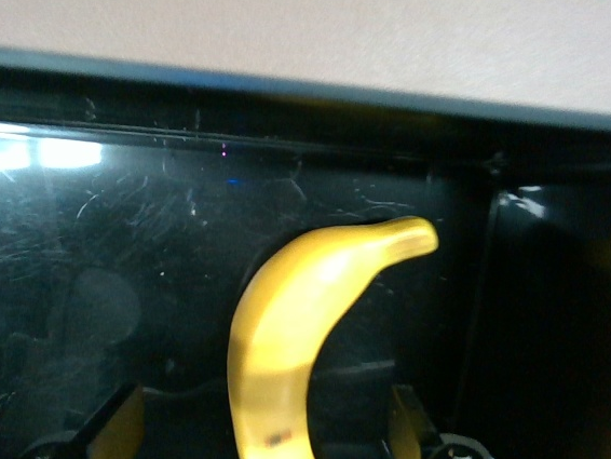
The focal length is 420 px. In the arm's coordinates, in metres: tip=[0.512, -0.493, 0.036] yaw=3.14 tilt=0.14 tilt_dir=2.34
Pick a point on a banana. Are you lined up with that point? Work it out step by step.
Banana: pixel (289, 354)
Going straight down, the gripper lands at: (266, 407)
Gap right in the picture ≈ 0.010 m
Gap up in the picture ≈ 0.022 m
Picture right, in the arm's axes = (cos(yaw), sin(yaw)) = (cos(3.14), sin(3.14)) = (-1.000, 0.002)
Picture up, in the arm's axes = (-sin(yaw), cos(yaw)) = (-0.002, -1.000)
Move = gap right * picture right + gap up * picture up = 0.010 * (-1.000, 0.002) + 0.022 * (-0.002, -1.000) = (-0.010, -0.022) m
New position = tip + move = (0.512, -0.493) + (-0.010, -0.022) = (0.502, -0.515) m
Distance to move = sqrt((-0.010)^2 + (-0.022)^2) = 0.024 m
Lined up (within 0.02 m)? 0.024 >= 0.02, so no
